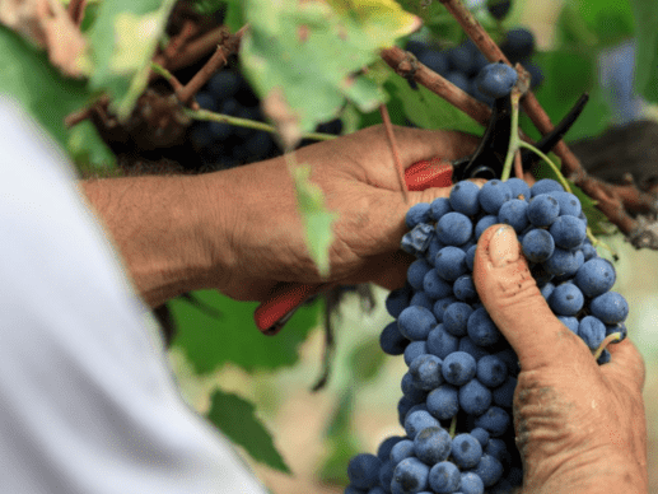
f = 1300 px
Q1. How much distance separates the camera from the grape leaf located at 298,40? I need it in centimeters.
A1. around 50.1 centimeters

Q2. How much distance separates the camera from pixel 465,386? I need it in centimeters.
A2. around 61.3 centimeters

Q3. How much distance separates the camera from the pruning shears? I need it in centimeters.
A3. around 68.4 centimeters

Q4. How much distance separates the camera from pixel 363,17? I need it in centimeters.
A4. around 52.1 centimeters

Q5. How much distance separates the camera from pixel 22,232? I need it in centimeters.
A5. around 41.1 centimeters

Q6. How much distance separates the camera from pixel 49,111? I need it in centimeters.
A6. around 50.4 centimeters

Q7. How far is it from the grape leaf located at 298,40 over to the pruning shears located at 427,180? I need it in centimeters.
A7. around 19.6 centimeters

